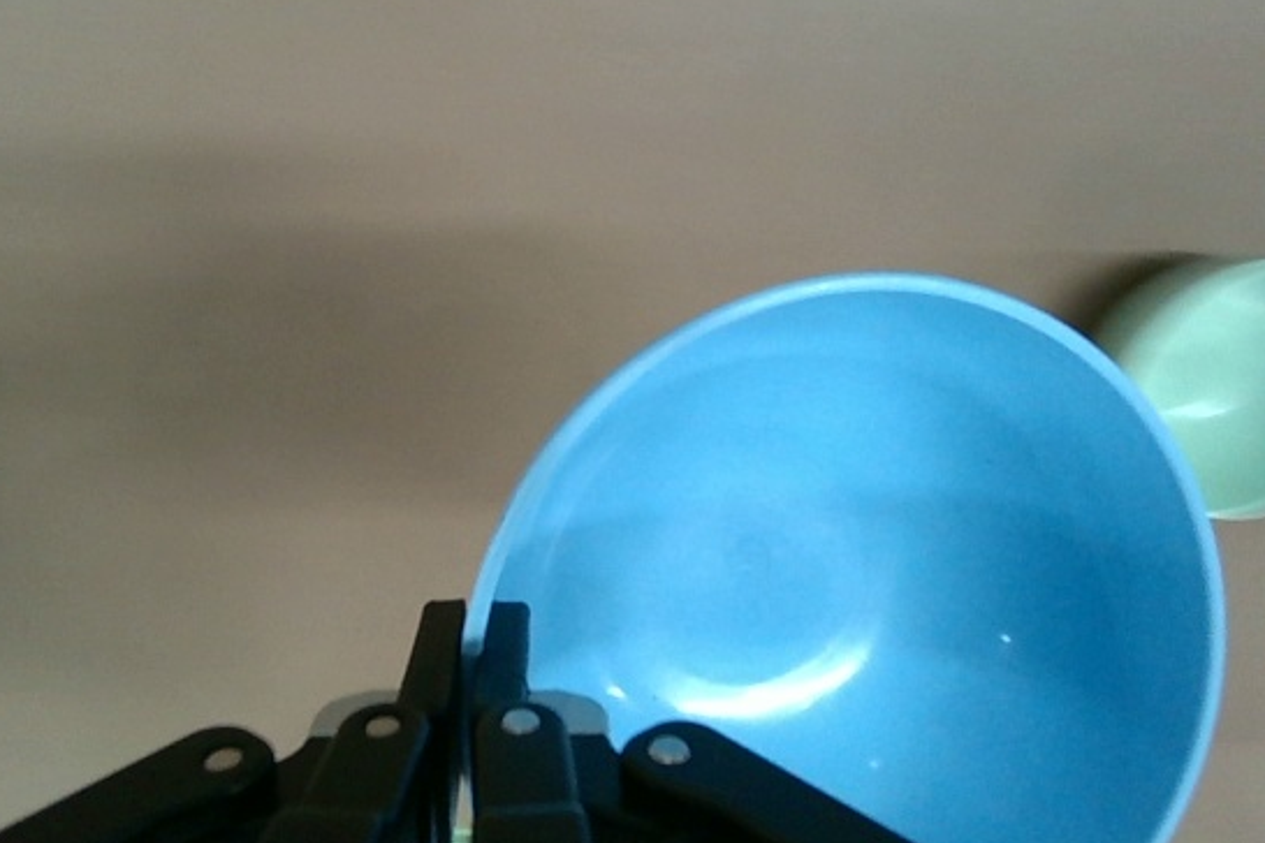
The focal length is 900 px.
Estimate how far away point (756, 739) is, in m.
0.18
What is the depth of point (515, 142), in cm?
42.1
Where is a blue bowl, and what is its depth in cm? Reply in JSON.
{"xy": [874, 529], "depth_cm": 18.3}
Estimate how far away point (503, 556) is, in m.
0.16
